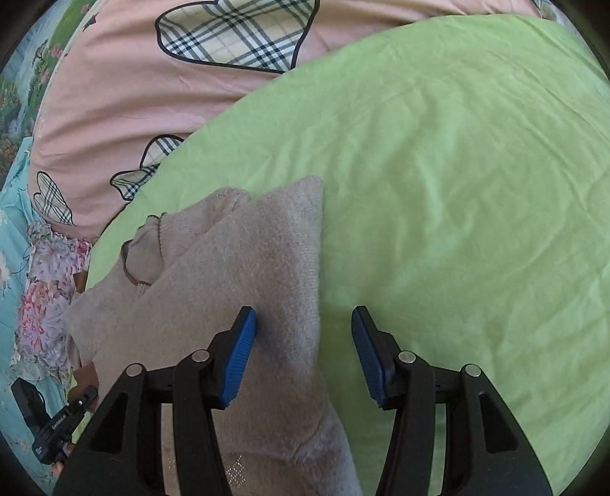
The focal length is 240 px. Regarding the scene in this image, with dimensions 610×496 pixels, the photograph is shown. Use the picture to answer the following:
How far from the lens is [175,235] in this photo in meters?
0.203

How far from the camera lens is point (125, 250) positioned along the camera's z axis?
272 millimetres

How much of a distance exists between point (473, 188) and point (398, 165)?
0.051 metres

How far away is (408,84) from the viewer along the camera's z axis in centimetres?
15.3

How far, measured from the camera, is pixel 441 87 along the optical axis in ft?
0.442

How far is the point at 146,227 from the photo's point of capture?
0.243m

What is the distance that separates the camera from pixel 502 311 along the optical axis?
7.5 centimetres

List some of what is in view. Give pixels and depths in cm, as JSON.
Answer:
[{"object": "green sheet", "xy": [458, 191], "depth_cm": 10.9}]

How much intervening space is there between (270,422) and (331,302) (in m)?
0.075

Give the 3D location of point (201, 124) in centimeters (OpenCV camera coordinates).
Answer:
(-14.8, -19.0, 28.7)

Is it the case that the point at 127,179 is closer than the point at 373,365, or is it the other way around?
the point at 373,365

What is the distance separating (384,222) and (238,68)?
274mm

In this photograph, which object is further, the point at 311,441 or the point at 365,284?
the point at 365,284

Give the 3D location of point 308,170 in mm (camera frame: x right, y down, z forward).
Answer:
(5, -66, 178)

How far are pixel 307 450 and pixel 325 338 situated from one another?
6.3 centimetres

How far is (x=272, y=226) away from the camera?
0.142 meters

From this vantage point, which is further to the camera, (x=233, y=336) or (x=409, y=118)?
(x=409, y=118)

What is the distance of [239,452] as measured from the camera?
0.312ft
